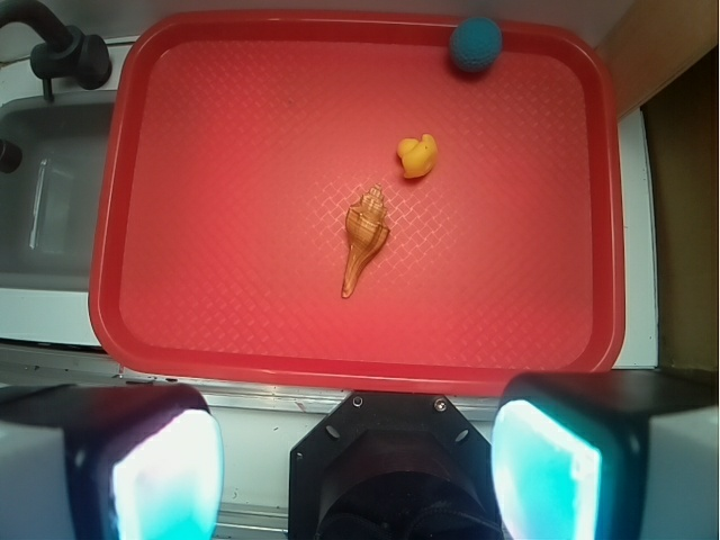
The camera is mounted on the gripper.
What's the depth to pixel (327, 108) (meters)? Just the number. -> 0.316
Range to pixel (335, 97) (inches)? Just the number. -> 12.5
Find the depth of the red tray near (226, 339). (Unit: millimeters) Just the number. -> 299
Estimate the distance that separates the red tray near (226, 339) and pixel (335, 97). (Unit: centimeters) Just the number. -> 22.4
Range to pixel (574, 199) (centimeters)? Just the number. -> 30.2
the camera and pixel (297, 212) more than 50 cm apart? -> No
